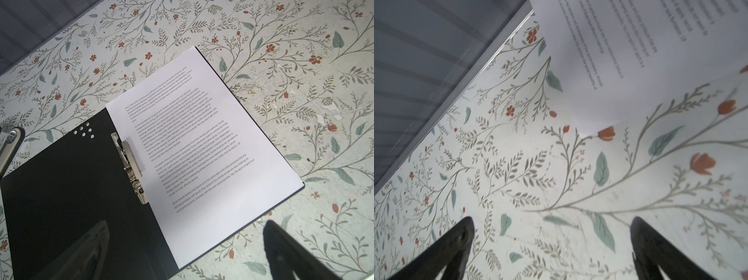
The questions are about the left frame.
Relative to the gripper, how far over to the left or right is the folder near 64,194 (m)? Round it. Looks like 0.22 m to the left.
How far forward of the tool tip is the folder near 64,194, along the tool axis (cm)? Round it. I'd say 16 cm.
